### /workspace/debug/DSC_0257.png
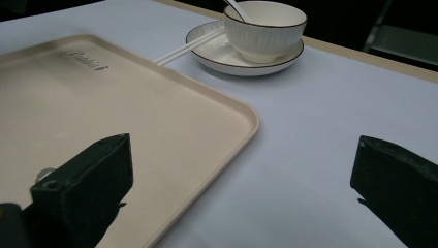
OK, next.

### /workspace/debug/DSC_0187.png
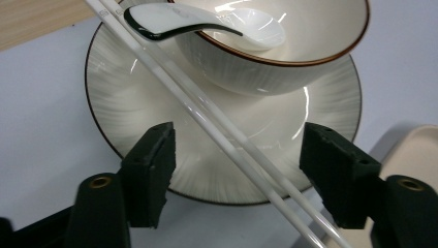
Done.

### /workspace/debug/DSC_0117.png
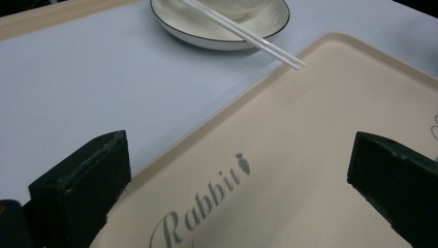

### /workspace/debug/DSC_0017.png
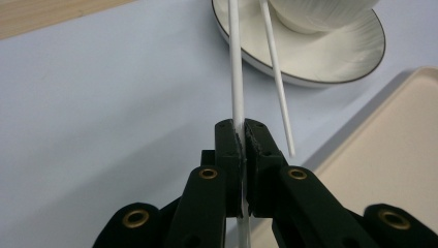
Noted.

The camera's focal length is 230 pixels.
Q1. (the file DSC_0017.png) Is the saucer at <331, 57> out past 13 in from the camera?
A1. No.

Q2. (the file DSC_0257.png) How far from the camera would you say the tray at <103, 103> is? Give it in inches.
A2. It's about 10.7 in away.

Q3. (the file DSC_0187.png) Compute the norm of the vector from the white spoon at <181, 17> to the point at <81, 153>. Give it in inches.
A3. 4.5 in

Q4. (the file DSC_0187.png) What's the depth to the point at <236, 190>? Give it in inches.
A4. Depth: 5.0 in.

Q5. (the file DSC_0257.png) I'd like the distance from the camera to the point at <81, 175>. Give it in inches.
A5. The depth is 2.4 in.

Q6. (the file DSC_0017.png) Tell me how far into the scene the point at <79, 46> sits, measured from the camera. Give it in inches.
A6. The point at <79, 46> sits about 8.1 in away.

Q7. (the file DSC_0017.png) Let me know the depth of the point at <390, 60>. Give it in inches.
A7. The camera is 10.5 in from the point at <390, 60>.

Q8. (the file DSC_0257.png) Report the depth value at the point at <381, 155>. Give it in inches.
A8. The point at <381, 155> sits about 2.9 in away.

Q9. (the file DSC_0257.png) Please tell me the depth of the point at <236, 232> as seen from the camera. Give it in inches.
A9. Close to 6.6 in.

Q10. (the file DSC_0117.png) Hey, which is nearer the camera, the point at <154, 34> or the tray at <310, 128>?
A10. That's the tray at <310, 128>.

